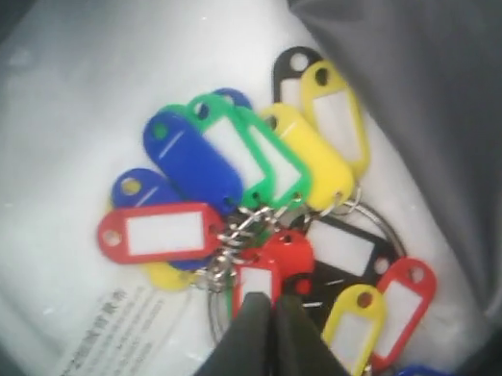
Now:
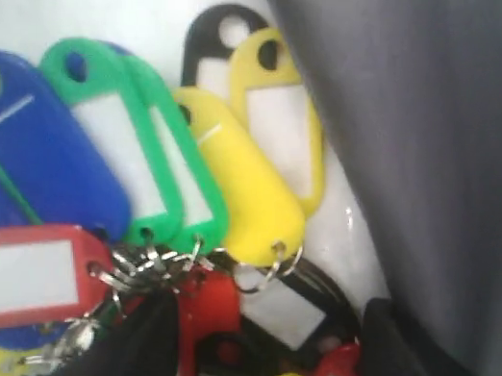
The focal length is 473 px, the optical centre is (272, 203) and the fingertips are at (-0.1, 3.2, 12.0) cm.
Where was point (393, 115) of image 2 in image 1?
[400, 91]
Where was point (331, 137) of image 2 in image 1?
[368, 110]
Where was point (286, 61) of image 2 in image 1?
[332, 77]
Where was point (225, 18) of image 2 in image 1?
[293, 55]
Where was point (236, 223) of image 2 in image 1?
[309, 182]
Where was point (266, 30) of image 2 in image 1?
[318, 62]
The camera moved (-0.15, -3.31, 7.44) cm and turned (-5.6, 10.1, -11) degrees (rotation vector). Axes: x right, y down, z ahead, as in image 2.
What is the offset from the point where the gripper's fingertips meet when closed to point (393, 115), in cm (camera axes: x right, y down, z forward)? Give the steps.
In image 1: (400, 91)
Lens distortion: small
Without the rotation = (400, 91) rotated by (5.6, -10.1, 11) degrees = (339, 65)
Disparity in x = 339 - 393 = -54 px
Pixels from centre = 339 - 272 = 67 px
Depth = (focal length × move right - pixels from centre × move ahead) / disparity = (473 × (-0.15) - 67 × 7.44) / (-54) = (-70.95 - 498.48) / (-54) = -569.43 / (-54) = 10.5 cm
Right of the camera = (x - centre x) × depth / focal length = (393 - 272) × 10.5 / 473 = 2.7 cm
Down from the camera = (y - centre y) × depth / focal length = (115 - 203) × 10.5 / 473 = -2.0 cm
From the fingertips = (right, down, depth) - fingertips = (2.7, -2.0, 10.5) - (-0.1, 3.2, 12.0) = (2.8, -5.2, -1.5) cm
Between the fingers? no
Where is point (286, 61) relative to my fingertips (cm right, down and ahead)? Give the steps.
In image 1: (332, 77)
Lens distortion: small
Without the rotation = (332, 77) rotated by (5.6, -10.1, 11) degrees = (277, 34)
Disparity in y = 34 - 61 = -27 px
Pixels from centre = 34 - 203 = -169 px
Depth = (focal length × move down - pixels from centre × move ahead) / disparity = (473 × (-3.31) - (-169) × 7.44) / (-27) = (-1565.63 - (-1257.36)) / (-27) = -308.27 / (-27) = 11.4 cm
Right of the camera = (x - centre x) × depth / focal length = (286 - 272) × 11.4 / 473 = 0.3 cm
Down from the camera = (y - centre y) × depth / focal length = (61 - 203) × 11.4 / 473 = -3.4 cm
From the fingertips = (right, down, depth) - fingertips = (0.3, -3.4, 11.4) - (-0.1, 3.2, 12.0) = (0.4, -6.6, -0.6) cm
Between the fingers? no
